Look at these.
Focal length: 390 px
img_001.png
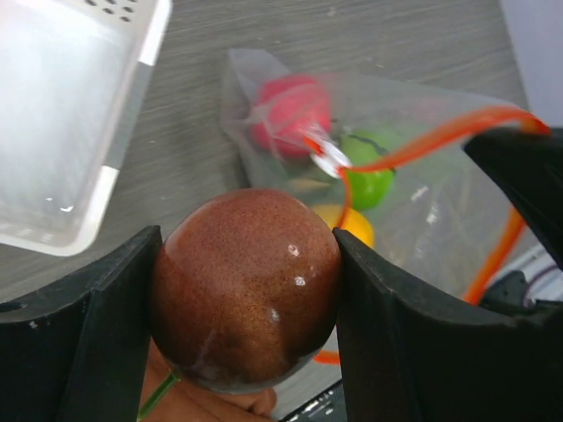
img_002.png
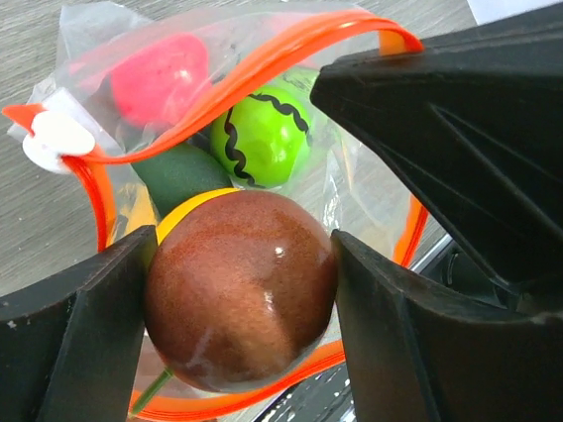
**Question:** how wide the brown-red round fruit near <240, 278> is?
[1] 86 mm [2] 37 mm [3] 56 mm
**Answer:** [3]

